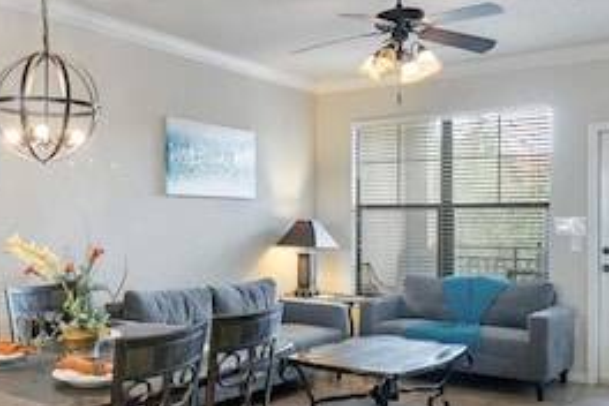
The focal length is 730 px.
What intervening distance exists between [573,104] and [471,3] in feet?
5.99

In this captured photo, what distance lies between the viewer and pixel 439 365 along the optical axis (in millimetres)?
4661

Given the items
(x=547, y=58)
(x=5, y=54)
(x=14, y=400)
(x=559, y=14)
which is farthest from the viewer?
(x=547, y=58)

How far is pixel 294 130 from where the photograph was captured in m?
7.08

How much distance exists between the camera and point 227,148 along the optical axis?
6.04 metres

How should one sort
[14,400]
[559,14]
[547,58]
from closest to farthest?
[14,400] → [559,14] → [547,58]

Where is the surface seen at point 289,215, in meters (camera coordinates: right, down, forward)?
(-0.17, 0.13, 7.01)

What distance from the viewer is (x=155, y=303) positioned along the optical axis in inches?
183

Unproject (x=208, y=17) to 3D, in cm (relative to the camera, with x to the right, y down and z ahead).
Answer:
(-66, -124, 498)

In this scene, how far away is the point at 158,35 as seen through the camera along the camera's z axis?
5.30m

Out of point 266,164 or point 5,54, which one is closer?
point 5,54

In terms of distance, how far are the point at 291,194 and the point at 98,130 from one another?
2584 millimetres

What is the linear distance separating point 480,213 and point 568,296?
990 mm

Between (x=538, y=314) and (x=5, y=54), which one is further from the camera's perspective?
(x=538, y=314)

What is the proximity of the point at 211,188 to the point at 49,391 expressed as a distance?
3.60 metres

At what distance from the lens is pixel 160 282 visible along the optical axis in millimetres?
5318

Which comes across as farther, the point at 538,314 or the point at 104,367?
the point at 538,314

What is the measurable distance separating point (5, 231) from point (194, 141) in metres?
1.89

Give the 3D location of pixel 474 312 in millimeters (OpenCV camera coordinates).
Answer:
(1337, 905, 6229)

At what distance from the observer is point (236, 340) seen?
2.51 metres

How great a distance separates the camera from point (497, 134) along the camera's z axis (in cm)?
667

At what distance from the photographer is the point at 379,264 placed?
717 cm

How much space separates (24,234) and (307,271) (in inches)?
119
